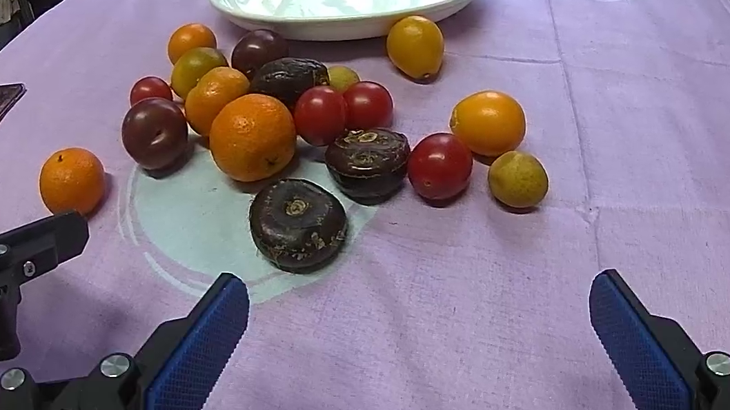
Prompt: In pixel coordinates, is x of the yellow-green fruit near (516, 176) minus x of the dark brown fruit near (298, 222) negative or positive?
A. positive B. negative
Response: A. positive

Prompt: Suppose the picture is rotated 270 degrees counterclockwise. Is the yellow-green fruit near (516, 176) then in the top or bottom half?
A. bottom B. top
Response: A. bottom

